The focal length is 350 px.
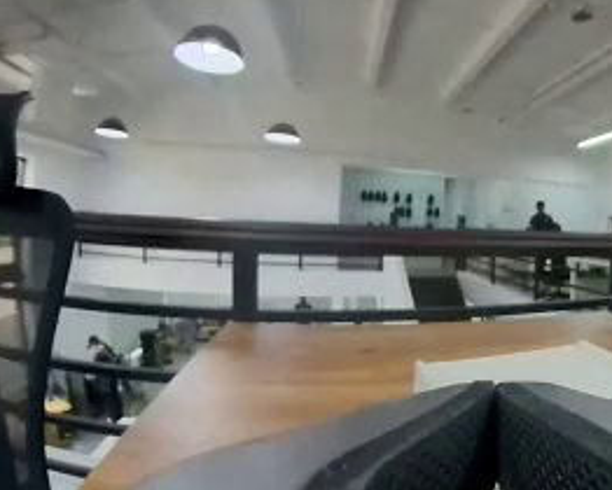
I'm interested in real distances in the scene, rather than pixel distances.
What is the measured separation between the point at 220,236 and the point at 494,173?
5.481 metres

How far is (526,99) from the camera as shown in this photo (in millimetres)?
4579

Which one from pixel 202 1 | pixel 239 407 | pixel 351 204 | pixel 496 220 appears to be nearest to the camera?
pixel 239 407

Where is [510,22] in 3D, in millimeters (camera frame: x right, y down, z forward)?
(2062, -2593, 3067)

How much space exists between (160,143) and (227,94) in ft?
4.553

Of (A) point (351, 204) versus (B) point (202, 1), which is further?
(A) point (351, 204)

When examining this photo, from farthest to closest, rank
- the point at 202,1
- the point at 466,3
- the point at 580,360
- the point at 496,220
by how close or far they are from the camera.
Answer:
the point at 496,220 > the point at 202,1 > the point at 466,3 > the point at 580,360

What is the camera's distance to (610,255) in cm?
85.6

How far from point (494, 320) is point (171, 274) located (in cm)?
596.4

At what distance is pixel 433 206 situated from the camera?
5.637m

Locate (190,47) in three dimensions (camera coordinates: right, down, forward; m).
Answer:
(-0.925, -1.349, 2.533)

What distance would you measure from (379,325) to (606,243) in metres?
0.775

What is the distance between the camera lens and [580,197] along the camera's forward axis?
4.646 m

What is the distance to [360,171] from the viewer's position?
5814 millimetres

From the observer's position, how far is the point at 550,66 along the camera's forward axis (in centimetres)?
371.7

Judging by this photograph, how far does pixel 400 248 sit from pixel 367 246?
87mm

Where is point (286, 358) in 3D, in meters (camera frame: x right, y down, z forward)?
(-0.041, 0.193, 0.642)

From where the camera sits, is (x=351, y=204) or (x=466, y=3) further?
(x=351, y=204)

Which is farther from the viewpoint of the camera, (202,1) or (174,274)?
(174,274)

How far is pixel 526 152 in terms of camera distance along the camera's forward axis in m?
5.036

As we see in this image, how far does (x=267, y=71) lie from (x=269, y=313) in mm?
5733

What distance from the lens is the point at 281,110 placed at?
235.55 inches

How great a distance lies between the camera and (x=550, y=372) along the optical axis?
0.322 m
